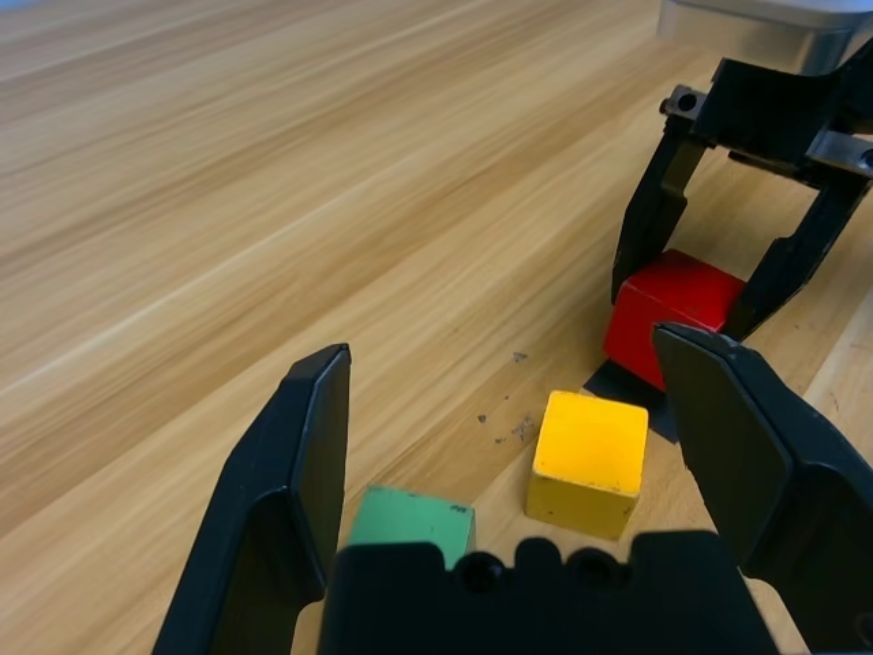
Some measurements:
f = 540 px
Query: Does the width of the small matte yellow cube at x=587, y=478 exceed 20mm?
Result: yes
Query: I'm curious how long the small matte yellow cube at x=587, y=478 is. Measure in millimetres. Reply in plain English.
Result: Judging from the image, the small matte yellow cube at x=587, y=478 is about 49mm long.
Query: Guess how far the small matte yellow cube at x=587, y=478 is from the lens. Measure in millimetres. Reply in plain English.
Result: From the lens, the small matte yellow cube at x=587, y=478 is about 180mm away.
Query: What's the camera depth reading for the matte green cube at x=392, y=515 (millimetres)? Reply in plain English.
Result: Seen from the camera, the matte green cube at x=392, y=515 lies at a depth of 168mm.
